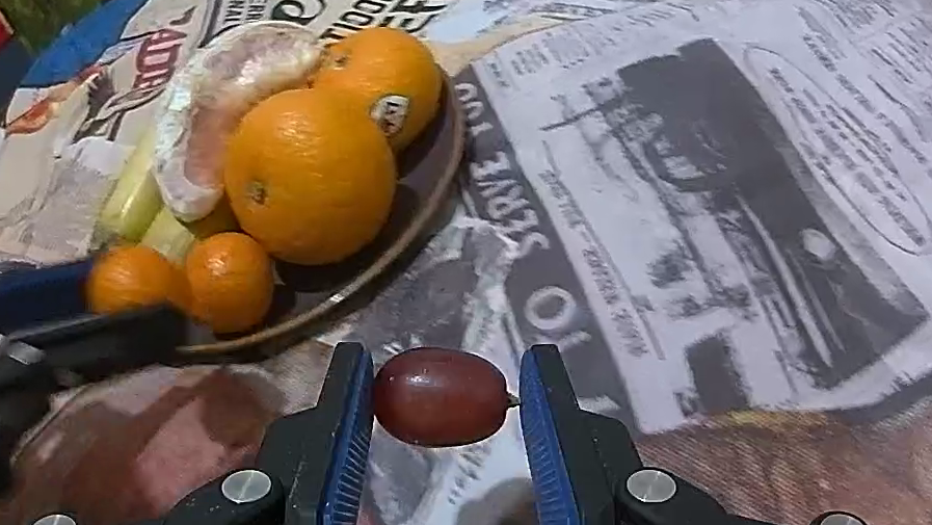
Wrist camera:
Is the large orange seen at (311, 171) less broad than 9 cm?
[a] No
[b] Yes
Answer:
b
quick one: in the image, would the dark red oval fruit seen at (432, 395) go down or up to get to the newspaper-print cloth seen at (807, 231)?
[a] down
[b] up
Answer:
b
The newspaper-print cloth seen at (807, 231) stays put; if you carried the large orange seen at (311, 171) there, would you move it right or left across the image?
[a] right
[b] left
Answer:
a
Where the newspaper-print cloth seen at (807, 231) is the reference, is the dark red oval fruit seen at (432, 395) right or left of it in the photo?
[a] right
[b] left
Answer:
b
